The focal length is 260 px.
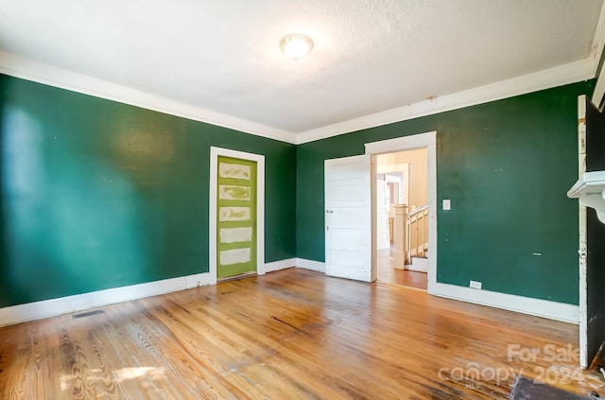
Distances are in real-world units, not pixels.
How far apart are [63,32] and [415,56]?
3.27 m

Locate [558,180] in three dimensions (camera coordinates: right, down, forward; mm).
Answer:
(2822, -219, 2848)

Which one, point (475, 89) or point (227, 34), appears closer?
point (227, 34)

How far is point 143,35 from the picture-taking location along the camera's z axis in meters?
2.29

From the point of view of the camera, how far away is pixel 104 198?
3205mm

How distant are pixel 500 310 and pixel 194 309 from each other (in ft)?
11.9

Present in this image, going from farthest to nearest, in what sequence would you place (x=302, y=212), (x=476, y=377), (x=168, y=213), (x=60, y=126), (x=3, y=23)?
(x=302, y=212) → (x=168, y=213) → (x=60, y=126) → (x=3, y=23) → (x=476, y=377)

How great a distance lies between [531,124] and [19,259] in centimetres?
583

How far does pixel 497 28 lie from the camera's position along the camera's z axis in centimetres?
220

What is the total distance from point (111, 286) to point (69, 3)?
2.92 m

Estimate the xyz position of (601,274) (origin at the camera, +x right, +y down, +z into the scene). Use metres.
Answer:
(2.37, 0.59, 2.04)

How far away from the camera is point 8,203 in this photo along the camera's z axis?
2645mm

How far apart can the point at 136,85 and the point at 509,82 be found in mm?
4626

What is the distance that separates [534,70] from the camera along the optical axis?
2896mm

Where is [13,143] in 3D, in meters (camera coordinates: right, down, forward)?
(-3.00, -0.59, 2.68)

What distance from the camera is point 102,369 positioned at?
192 centimetres

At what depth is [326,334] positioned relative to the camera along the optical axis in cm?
248

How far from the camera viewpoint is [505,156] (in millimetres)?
3162

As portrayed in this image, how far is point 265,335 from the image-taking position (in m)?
2.46

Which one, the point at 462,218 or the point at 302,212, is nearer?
the point at 462,218

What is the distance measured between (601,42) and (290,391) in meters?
3.77

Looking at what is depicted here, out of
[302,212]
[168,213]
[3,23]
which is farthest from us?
[302,212]
